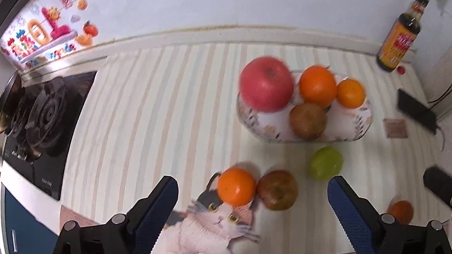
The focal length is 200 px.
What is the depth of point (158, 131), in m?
0.373
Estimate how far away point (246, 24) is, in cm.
43.7
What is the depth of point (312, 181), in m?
0.327
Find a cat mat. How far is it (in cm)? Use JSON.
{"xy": [209, 227], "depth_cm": 29.5}
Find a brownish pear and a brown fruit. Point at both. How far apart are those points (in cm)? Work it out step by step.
Brownish pear: pixel (307, 121), depth: about 30.6 cm
Brown fruit: pixel (278, 190), depth: about 27.0 cm
Difference in the image plane: about 11.3 cm
Depth difference = 30.6 - 27.0 = 3.6 cm
Total distance = sqrt(difference in the image plane^2 + depth difference^2) = sqrt(11.3^2 + 3.6^2) = 11.9 cm
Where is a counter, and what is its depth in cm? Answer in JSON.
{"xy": [148, 109], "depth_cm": 39.6}
